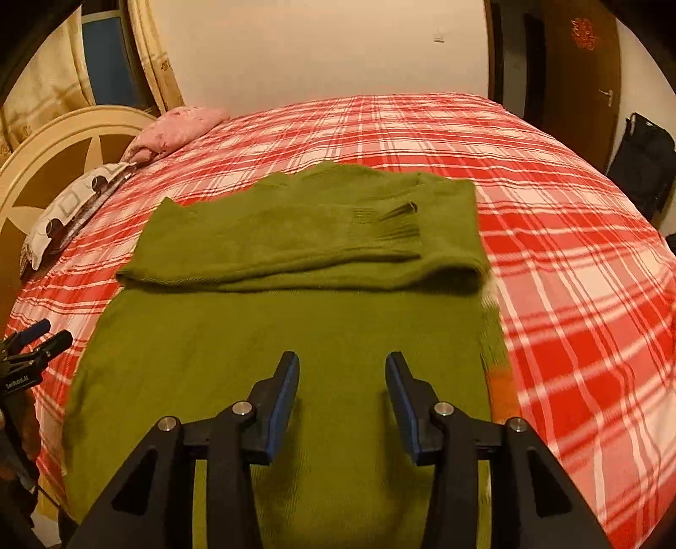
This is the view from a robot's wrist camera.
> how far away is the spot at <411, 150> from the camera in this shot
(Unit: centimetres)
37.2
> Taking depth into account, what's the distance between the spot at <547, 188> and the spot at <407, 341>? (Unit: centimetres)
35.2
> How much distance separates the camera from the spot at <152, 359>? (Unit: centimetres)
17.6
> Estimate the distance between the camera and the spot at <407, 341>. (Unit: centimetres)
16.1
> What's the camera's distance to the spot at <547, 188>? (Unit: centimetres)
28.0
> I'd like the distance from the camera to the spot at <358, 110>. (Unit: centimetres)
67.2
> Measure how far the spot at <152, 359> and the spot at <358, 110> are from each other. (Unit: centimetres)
82.7
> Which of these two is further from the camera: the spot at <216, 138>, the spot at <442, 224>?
spot at <216, 138>
